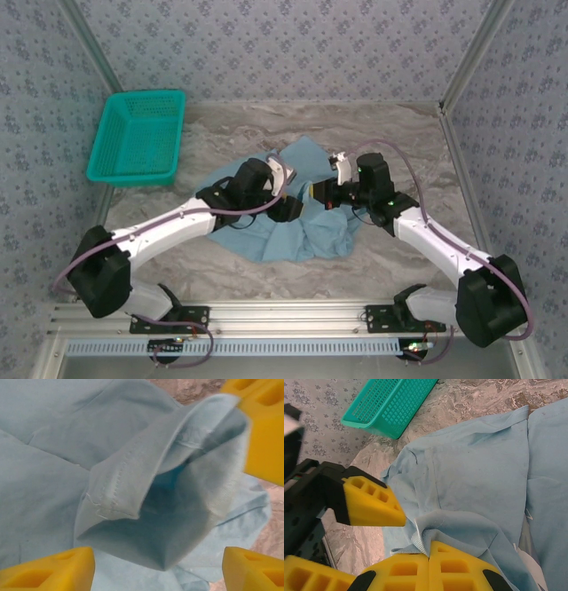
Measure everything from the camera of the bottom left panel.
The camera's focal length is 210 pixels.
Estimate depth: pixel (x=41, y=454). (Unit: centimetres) Close to 22.5 centimetres.
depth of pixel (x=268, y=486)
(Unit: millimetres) 323 millimetres.
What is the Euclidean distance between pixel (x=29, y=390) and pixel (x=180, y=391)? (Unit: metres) 0.216 metres or so.
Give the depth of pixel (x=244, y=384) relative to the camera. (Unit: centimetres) Roughly 8.6 centimetres.
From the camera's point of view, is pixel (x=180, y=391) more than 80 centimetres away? no
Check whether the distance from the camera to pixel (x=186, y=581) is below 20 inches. yes
